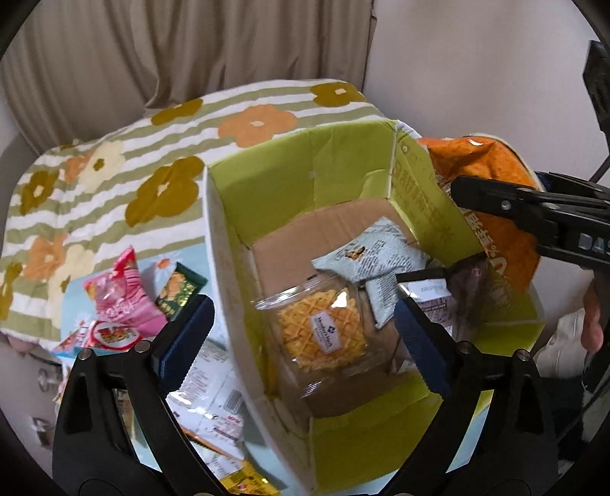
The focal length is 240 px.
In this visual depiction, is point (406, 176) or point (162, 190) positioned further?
point (162, 190)

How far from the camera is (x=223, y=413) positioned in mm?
146

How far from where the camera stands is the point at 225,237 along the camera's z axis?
218 millimetres

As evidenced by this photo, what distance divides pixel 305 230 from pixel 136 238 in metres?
0.496

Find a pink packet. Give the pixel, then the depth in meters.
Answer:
(118,294), 0.217 meters

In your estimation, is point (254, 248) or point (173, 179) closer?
point (254, 248)

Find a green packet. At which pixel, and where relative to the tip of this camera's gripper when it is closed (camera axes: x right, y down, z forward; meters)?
[179,294], offset (-0.164, 0.044, 0.139)

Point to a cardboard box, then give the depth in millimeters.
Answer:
(267,183), 269 millimeters

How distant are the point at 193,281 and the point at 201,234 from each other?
0.939 ft

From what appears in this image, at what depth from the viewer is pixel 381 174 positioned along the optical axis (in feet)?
1.085

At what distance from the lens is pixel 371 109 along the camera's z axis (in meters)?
0.830

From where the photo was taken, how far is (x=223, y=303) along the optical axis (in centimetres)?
14.9

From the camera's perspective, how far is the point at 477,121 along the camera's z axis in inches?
22.10

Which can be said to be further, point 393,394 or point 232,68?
point 232,68

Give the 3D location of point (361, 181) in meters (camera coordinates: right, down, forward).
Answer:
(0.083, -0.078, 0.335)

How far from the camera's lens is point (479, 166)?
9.8cm

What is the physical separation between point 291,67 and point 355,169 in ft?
3.803

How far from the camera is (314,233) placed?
321 millimetres

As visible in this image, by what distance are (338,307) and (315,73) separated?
1.341m

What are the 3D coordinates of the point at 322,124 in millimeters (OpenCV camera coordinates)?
(63, -395, 786)
